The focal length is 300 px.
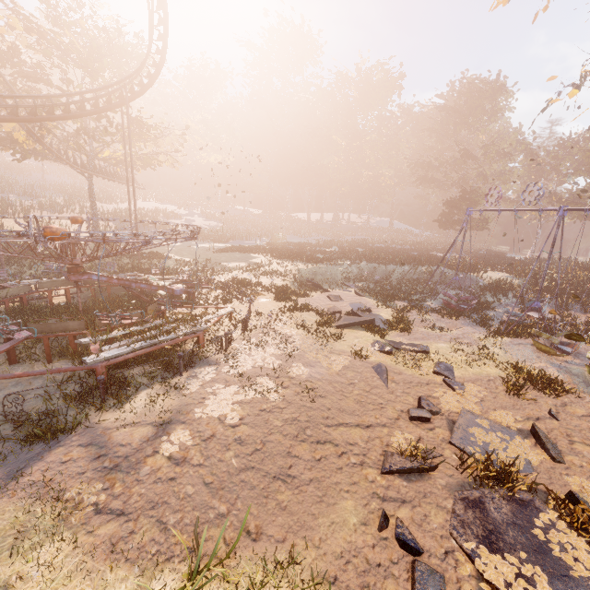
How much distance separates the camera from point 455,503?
563 cm

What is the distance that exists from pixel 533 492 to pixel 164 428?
7.90 m

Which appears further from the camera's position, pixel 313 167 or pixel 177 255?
pixel 313 167

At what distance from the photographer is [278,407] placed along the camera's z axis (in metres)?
7.63

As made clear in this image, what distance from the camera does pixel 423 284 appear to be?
24.0 meters

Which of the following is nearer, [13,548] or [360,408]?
[13,548]

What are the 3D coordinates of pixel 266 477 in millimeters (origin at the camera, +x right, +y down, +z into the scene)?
(-563, 3643, 5902)

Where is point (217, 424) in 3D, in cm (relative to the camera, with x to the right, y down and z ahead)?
(-181, 302, 687)

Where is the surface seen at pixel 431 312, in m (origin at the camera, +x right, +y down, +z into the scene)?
(8.26, 1.08, 17.80)

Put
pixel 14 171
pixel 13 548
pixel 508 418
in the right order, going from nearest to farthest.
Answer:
pixel 13 548
pixel 508 418
pixel 14 171

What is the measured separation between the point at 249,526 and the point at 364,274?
23.2 metres

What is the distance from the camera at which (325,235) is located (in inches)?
2421

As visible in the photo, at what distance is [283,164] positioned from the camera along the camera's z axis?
64125 millimetres

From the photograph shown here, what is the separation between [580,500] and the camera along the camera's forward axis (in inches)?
207

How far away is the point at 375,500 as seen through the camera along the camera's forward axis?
18.5 ft

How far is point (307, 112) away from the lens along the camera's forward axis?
62.1 metres

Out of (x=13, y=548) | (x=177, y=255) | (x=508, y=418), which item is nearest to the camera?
(x=13, y=548)

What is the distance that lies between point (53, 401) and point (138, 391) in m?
2.00

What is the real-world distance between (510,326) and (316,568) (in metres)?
15.2

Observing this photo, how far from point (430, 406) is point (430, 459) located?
199 centimetres

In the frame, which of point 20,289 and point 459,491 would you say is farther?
point 20,289

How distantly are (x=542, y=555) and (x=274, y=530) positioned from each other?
4284mm

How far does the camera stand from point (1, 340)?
37.4ft
